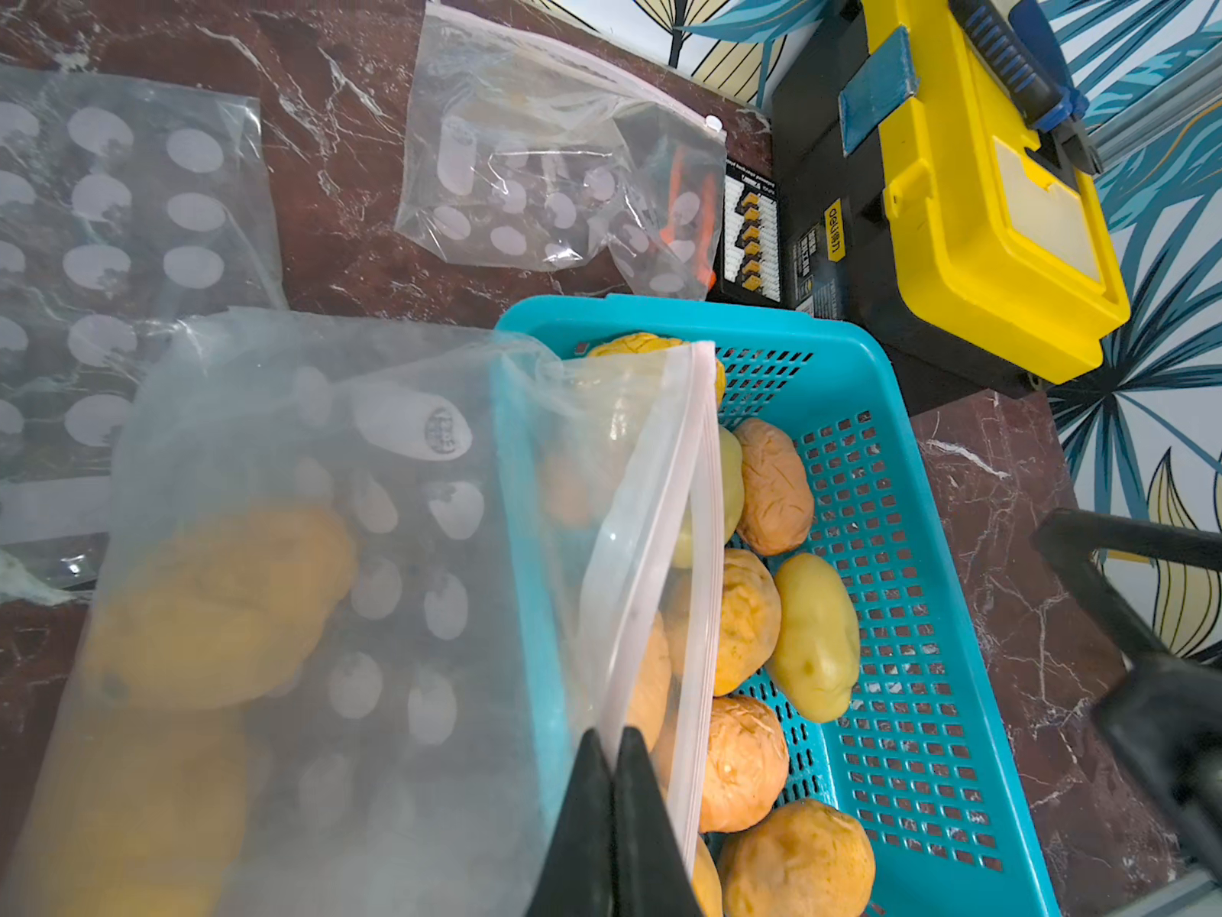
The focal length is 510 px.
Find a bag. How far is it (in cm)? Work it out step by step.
Pixel: (558, 160)
Opposite edges: (406, 127), (722, 178)
Apparent size = sqrt((722 - 406)^2 + (178 - 127)^2) = 320 px
Actual size: about 25.2 cm
Distance from the camera = focal length * actual size / apparent size = 510 * 25.2 / 320 = 40.2 cm
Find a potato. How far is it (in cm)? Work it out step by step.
Pixel: (777, 517)
Opposite edges: (774, 427), (776, 554)
Apparent size = sqrt((776 - 774)^2 + (554 - 427)^2) = 127 px
Actual size: about 8.0 cm
Distance from the camera = focal length * actual size / apparent size = 510 * 8.0 / 127 = 32.1 cm
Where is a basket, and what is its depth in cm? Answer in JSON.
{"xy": [910, 762], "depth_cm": 31.0}
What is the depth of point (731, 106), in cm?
52.3
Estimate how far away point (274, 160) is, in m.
0.31
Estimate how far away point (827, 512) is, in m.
0.36
